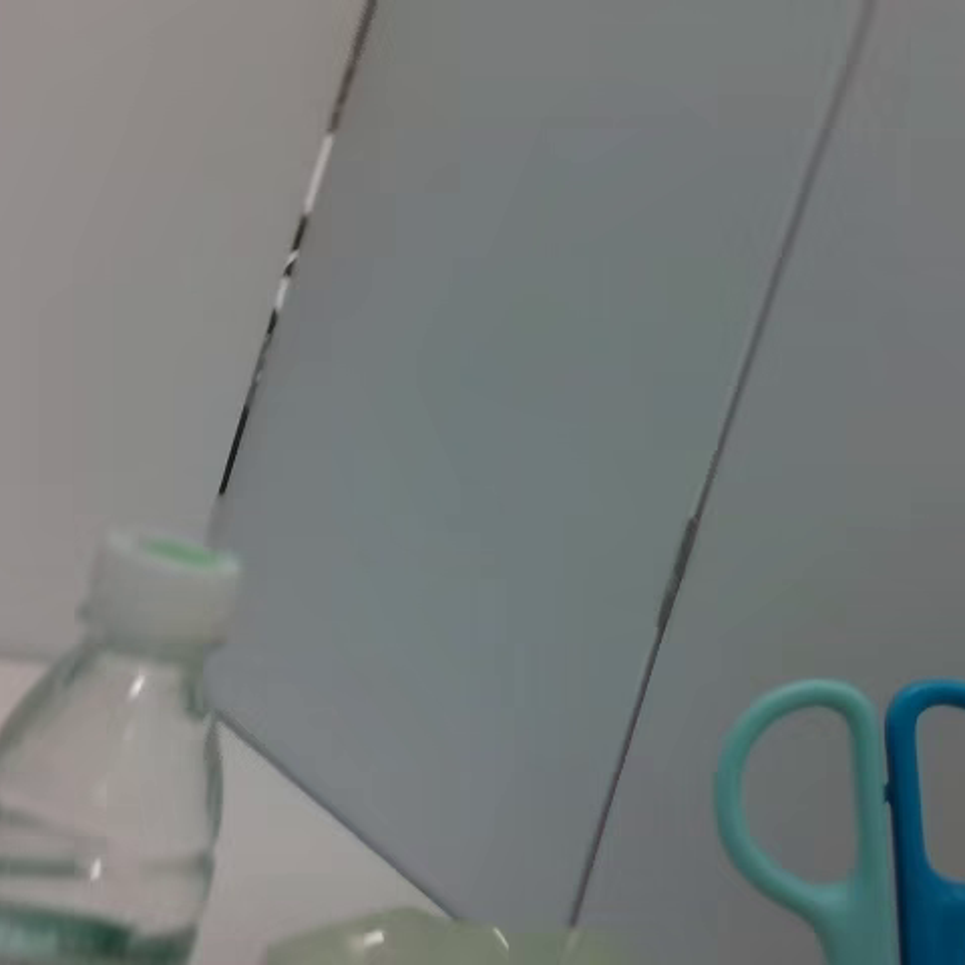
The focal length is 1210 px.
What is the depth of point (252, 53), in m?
0.73
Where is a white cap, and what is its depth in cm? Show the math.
Pixel: (157, 588)
Edge pixels: (153, 638), (172, 539)
Size in the image = √((172 − 153)² + (638 − 539)²) = 101 px
Actual size ≈ 2.4 cm
Depth = focal length × actual size ÷ size in the image = 1210 × 2.4 ÷ 101 = 28.8 cm
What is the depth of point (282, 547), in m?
0.73
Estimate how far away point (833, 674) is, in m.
0.45
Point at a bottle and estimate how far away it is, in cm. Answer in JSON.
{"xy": [81, 833], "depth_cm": 26.6}
